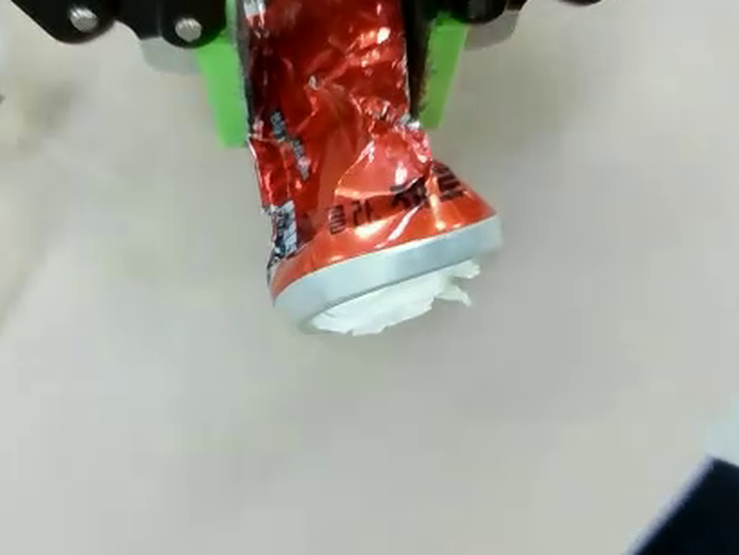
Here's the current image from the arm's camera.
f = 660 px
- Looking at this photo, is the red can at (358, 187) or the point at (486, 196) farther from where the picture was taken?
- The point at (486, 196).
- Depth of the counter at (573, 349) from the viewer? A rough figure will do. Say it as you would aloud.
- Nineteen centimetres.
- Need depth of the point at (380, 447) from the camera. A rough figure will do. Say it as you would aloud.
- Nineteen centimetres.
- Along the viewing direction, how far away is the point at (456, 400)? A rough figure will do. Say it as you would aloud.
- Nineteen centimetres.
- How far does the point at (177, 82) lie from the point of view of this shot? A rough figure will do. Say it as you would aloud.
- Twenty centimetres.
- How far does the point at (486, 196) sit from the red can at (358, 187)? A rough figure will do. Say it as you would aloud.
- Eight centimetres.
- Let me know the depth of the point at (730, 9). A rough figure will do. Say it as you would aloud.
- Twenty-one centimetres.
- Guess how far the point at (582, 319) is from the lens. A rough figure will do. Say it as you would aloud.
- Nineteen centimetres.
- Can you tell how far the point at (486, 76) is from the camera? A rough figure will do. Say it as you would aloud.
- Twenty centimetres.
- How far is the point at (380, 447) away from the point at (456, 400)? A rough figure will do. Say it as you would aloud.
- Three centimetres.
